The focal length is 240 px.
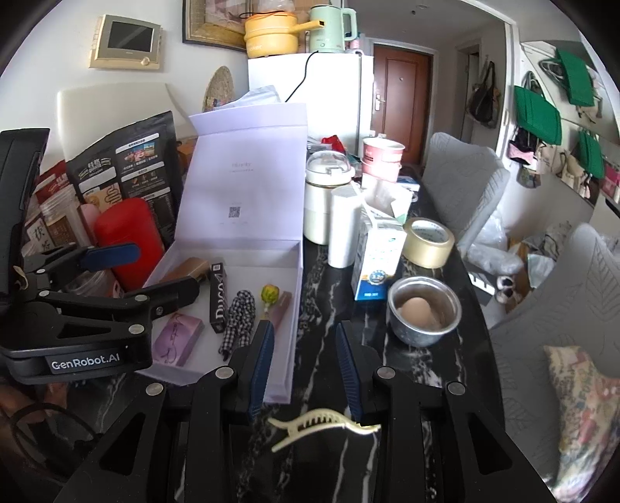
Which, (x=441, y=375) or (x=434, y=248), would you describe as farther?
(x=434, y=248)

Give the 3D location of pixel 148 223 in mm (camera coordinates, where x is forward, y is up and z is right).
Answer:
(298, 62, -234)

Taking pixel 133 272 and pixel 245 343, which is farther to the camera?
pixel 133 272

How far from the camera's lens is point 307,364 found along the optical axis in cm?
26.9

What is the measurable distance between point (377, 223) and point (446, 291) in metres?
0.13

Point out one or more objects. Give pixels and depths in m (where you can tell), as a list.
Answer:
- black carton [217, 294]: 0.316 m
- open lilac box [295, 288]
- purple palette [176, 339]: 0.267 m
- lollipop [269, 294]: 0.321 m
- egg [423, 310]: 0.281 m
- white cup [341, 224]: 0.348 m

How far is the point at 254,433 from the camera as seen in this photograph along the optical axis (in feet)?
0.66

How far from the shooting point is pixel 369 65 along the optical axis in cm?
66.0

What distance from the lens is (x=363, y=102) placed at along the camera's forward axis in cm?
76.8

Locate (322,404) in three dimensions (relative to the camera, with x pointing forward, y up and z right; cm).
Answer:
(23.0, -15.4, 1.9)

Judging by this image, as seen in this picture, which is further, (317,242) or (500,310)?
(500,310)

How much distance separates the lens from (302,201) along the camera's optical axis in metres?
0.36

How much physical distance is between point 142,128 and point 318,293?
16.32 inches

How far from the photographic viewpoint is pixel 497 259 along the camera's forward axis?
1.30 m

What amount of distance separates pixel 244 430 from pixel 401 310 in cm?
23.9

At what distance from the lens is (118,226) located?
254mm

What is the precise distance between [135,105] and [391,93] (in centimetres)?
365.5

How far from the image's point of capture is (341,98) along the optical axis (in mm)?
765
